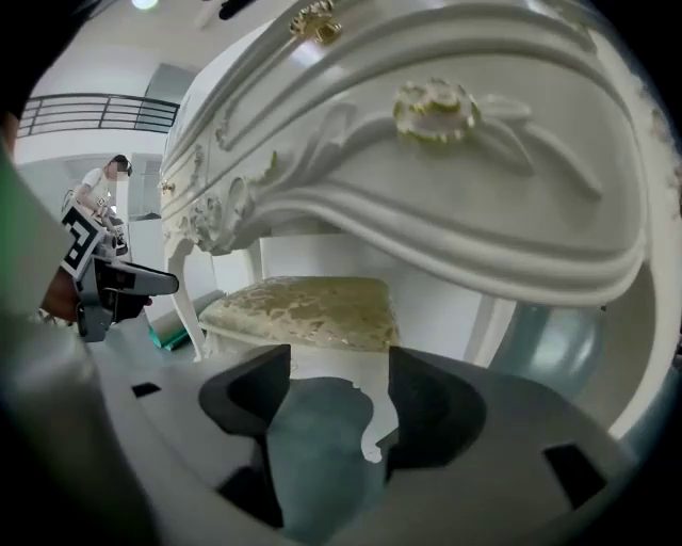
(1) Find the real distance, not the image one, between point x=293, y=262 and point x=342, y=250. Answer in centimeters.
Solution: The distance from point x=293, y=262 to point x=342, y=250 is 23.6 centimeters.
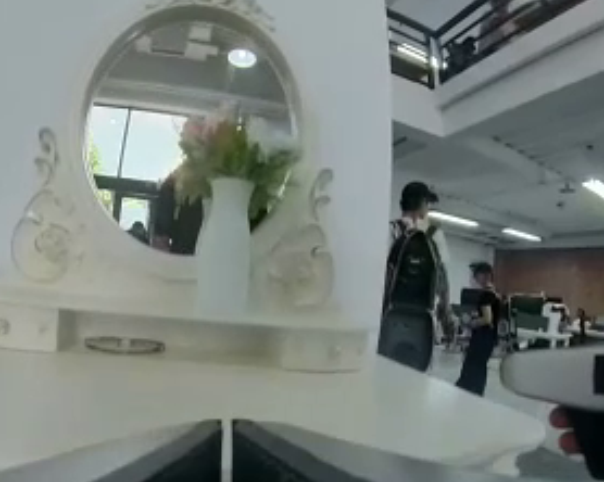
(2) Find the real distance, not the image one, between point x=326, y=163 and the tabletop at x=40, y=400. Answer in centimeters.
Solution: The distance from point x=326, y=163 to the tabletop at x=40, y=400 is 67.8 centimeters.
